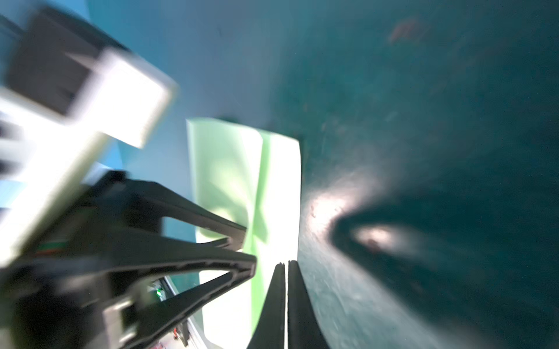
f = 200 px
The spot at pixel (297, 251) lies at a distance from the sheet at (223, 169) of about 8cm.
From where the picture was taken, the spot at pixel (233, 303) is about 17cm away.
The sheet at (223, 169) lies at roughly 15cm from the camera.
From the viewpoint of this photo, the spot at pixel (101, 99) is 7cm away.
